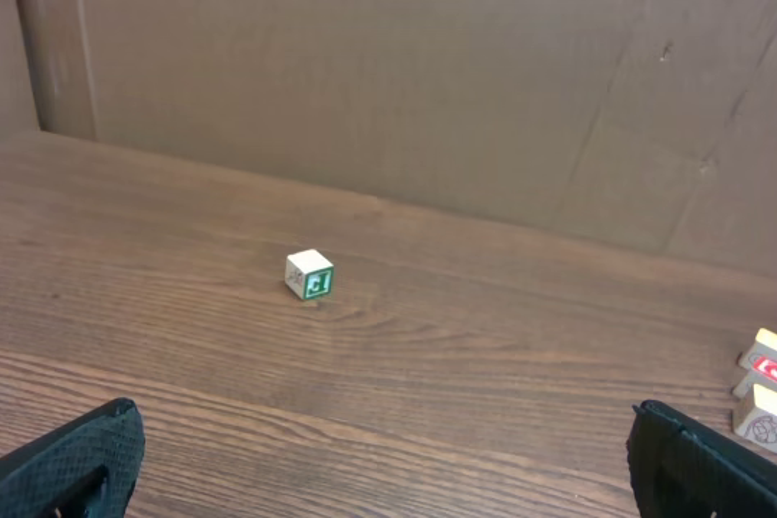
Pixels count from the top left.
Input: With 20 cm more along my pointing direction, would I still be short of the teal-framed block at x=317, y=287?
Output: Yes
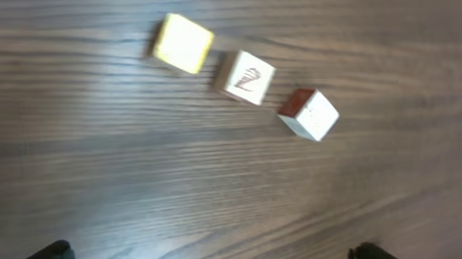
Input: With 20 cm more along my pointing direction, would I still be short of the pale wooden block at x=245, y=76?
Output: No
